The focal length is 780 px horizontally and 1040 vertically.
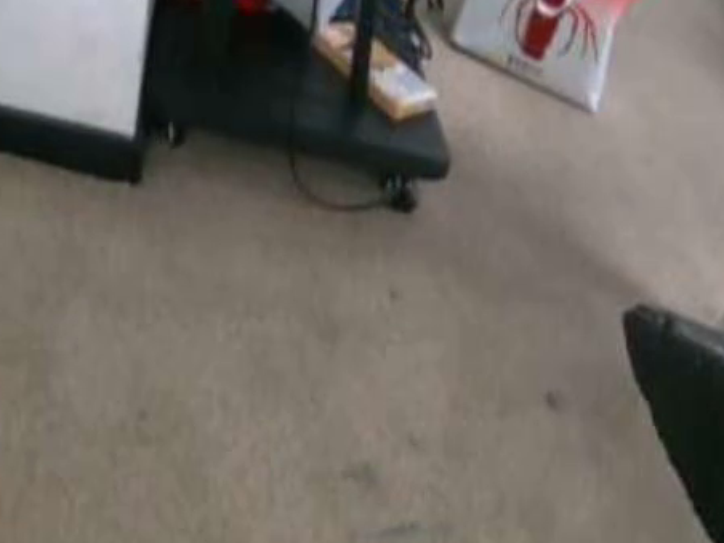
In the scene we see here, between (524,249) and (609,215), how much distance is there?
0.223 meters

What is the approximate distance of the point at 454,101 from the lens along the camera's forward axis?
1.390 m

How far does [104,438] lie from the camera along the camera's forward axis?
67.7cm

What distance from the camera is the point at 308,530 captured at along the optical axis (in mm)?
694

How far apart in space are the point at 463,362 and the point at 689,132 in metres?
0.926

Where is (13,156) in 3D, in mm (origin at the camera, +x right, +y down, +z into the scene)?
(-420, -105, 888)

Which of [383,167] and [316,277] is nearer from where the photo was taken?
[316,277]

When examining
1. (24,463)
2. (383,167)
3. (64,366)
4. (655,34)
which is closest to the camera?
(24,463)

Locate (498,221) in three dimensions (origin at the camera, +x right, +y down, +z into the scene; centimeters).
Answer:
(19.3, -5.2, 116.7)

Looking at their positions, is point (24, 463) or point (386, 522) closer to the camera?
point (24, 463)

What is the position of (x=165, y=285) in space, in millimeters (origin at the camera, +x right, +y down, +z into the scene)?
(-216, 13, 838)

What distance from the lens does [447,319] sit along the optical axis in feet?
3.198

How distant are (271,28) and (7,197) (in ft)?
1.512

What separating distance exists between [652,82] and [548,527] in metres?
1.148

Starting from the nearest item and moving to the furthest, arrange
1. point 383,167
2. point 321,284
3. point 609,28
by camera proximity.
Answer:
point 321,284 < point 383,167 < point 609,28

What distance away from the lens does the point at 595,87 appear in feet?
4.988

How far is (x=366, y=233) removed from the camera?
3.395 ft

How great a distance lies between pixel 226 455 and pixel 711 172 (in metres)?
1.155

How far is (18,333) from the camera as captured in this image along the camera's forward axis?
0.719 metres

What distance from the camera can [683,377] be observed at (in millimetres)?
109

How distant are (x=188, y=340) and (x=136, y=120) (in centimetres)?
23.7

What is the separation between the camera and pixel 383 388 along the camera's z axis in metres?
0.853

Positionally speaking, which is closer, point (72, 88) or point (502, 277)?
point (72, 88)
